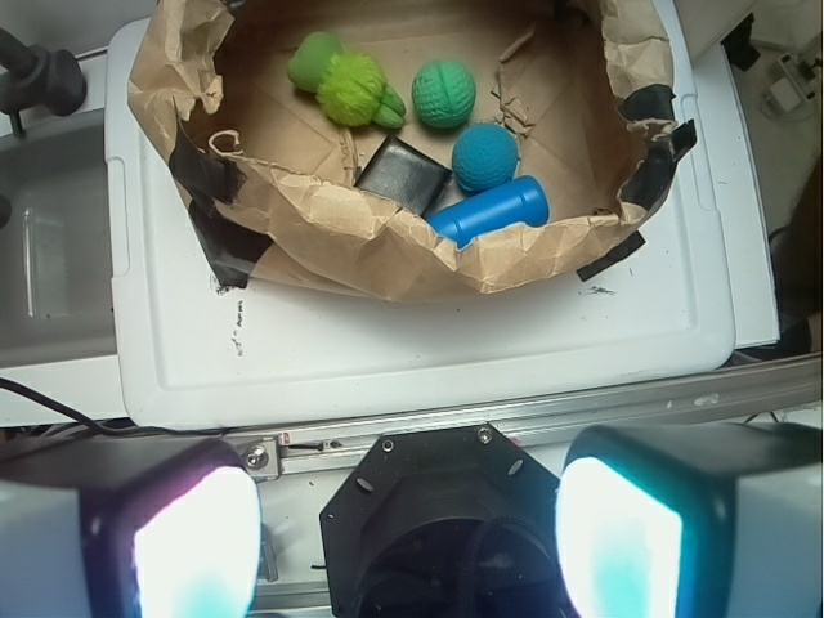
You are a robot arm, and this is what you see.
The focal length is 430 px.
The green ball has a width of 39 mm.
